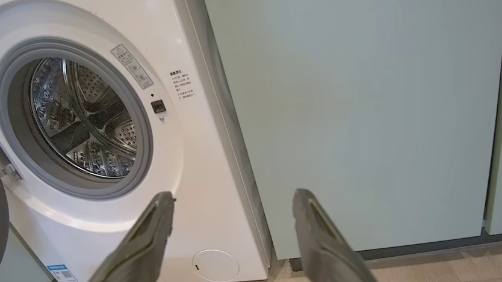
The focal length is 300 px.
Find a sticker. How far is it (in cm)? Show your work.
Position in the image: (120, 51)
Edges: (116, 47), (149, 86)
Size in pixels = sqrt((149 - 116)^2 + (86 - 47)^2) = 51 px
Actual size: about 8.2 cm
Depth = focal length * actual size / size in pixels = 300 * 8.2 / 51 = 48.2 cm
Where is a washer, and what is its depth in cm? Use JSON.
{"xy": [47, 30], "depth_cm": 49.2}
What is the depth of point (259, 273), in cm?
68.6
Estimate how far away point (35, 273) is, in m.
0.82
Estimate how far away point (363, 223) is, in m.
0.59
